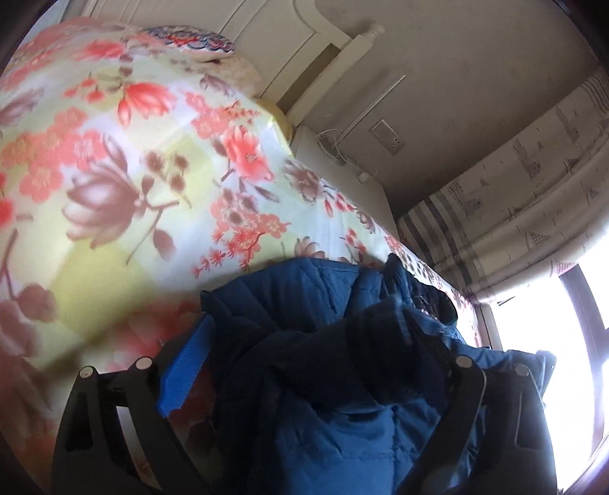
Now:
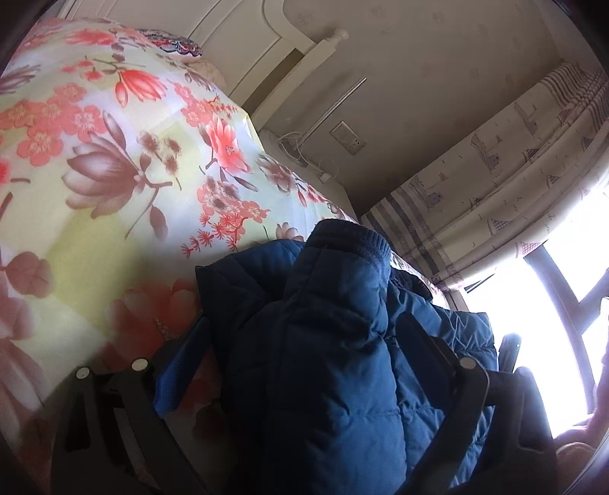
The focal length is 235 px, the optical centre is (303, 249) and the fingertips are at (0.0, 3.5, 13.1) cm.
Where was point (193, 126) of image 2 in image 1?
[204, 138]
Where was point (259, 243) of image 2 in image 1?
[274, 262]
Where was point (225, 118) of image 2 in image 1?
[246, 124]
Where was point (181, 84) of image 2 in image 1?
[194, 92]
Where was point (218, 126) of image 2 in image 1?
[236, 134]
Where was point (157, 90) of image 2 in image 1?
[165, 102]
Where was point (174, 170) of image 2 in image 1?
[180, 188]
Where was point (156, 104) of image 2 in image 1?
[162, 119]
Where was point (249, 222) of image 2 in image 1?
[266, 238]
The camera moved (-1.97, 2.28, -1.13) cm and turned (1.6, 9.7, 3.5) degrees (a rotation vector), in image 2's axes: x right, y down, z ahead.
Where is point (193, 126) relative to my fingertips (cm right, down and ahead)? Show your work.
Match in image 1: (204, 138)
Lens distortion: too large to triangulate
Estimated depth ~ 17.5 cm
Right of the camera ~ -10.1 cm
Down from the camera ~ -11.2 cm
From the fingertips = (right, down, depth) - fingertips = (-10.1, -11.2, 17.5) - (0.0, 3.5, 13.1) = (-10.1, -14.7, 4.4) cm
Between the fingers? no
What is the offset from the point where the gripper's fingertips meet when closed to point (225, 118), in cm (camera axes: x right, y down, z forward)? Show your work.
Match in image 1: (246, 124)
Lens distortion: too large to triangulate
Estimated depth ~ 23.9 cm
Right of the camera ~ -9.3 cm
Down from the camera ~ -15.7 cm
From the fingertips = (right, down, depth) - fingertips = (-9.3, -15.7, 23.9) - (0.0, 3.5, 13.1) = (-9.3, -19.2, 10.8) cm
Between the fingers? no
